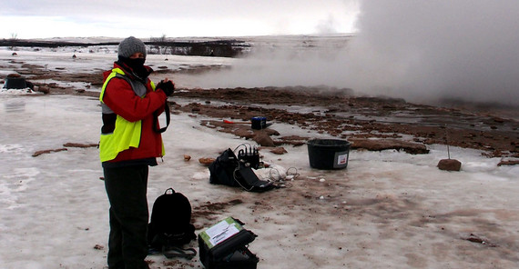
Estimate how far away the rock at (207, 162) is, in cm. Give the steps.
Opposite edges: (198, 160), (214, 160)
Actual size ~ 28.4 cm
Size in the image = 214 - 198 = 16 px
Focal length ~ 480 px
Distance from the camera = focal length * actual size / size in the image = 480 * 28.4 / 16 = 852.0 cm
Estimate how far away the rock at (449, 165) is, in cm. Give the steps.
Opposite edges: (437, 164), (461, 166)
Actual size ~ 41.1 cm
Size in the image = sqrt((461 - 437)**2 + (166 - 164)**2) = 24 px
Distance from the camera = focal length * actual size / size in the image = 480 * 41.1 / 24 = 822.0 cm
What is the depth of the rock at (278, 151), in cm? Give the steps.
Opposite edges: (269, 151), (287, 151)
Actual size ~ 35.6 cm
Size in the image = 287 - 269 = 18 px
Distance from the camera = focal length * actual size / size in the image = 480 * 35.6 / 18 = 949.3 cm
